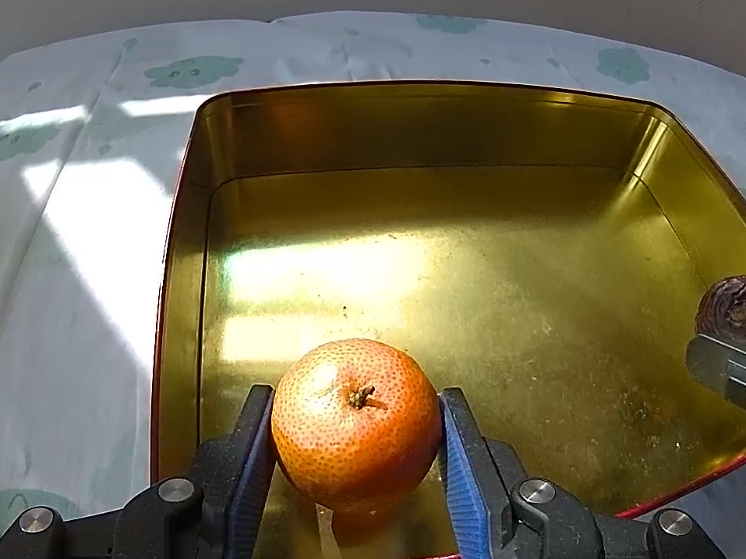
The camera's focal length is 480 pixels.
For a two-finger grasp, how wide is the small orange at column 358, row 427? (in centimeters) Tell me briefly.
3.7 centimeters wide.
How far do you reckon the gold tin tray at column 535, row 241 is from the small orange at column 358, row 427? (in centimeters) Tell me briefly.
Straight line: 14.8 centimeters.
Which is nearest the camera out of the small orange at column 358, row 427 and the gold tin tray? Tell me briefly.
The small orange, I think.
